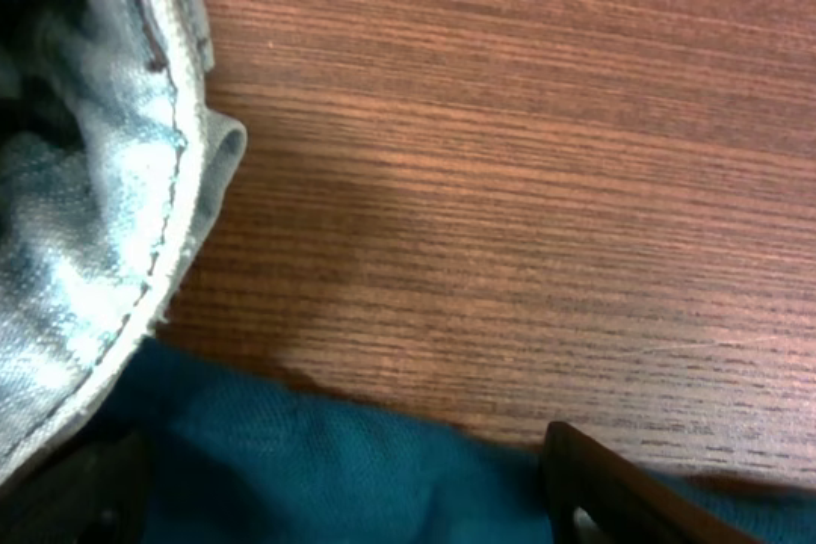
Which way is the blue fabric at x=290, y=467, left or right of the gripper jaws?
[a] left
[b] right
a
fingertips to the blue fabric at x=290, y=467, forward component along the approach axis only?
0.2 inches
